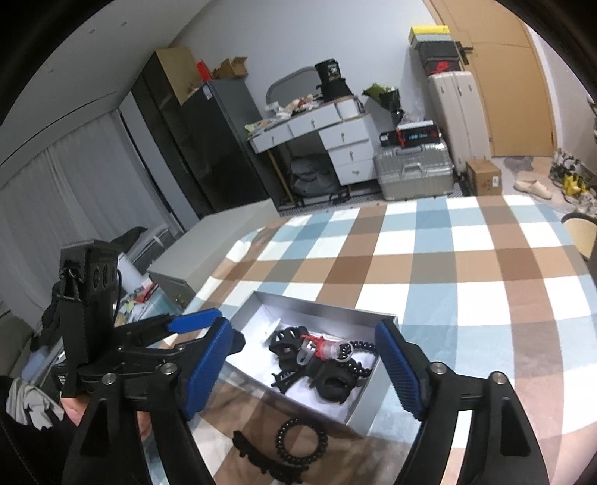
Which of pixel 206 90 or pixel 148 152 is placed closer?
pixel 206 90

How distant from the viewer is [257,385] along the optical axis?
0.214 m

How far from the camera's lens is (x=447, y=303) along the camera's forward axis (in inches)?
8.76

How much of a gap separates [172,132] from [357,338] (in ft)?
9.142

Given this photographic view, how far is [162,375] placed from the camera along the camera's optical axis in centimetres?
6.5

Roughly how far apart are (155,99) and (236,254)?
2662mm

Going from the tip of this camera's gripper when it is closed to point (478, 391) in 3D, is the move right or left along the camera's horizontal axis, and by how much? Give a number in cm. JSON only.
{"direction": "right", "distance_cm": 6.3}

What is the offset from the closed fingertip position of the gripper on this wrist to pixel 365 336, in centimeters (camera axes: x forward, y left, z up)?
(8.6, -5.9, -4.0)

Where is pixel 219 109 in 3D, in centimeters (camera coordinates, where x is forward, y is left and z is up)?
(156.4, 72.7, 127.9)

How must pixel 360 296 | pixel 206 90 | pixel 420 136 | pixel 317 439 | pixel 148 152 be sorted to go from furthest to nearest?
pixel 148 152 → pixel 206 90 → pixel 420 136 → pixel 360 296 → pixel 317 439

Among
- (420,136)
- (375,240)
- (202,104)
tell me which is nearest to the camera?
(375,240)

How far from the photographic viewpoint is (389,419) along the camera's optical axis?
0.155 metres

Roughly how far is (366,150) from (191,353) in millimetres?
1647

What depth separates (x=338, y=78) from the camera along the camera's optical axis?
3.963ft

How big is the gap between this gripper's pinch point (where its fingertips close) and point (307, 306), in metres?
0.108

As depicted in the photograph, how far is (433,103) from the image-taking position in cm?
119.5

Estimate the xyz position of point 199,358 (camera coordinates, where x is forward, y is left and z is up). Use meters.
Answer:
(0.078, 0.041, -0.039)

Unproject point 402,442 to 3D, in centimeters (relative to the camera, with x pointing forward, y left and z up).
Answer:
(13.2, -8.1, -15.2)

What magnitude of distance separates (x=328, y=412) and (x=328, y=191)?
5.964 ft

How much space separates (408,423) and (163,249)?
1.860 metres

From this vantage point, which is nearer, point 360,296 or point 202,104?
point 360,296

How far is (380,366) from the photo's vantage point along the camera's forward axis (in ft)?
0.496

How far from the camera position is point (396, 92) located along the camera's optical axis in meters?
1.253

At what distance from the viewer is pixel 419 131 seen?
1012 millimetres

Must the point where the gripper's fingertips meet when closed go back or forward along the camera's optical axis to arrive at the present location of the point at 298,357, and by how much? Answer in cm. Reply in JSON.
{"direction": "forward", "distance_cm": 9.0}

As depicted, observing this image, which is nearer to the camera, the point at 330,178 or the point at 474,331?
the point at 474,331

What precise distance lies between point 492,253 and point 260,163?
200.9 cm
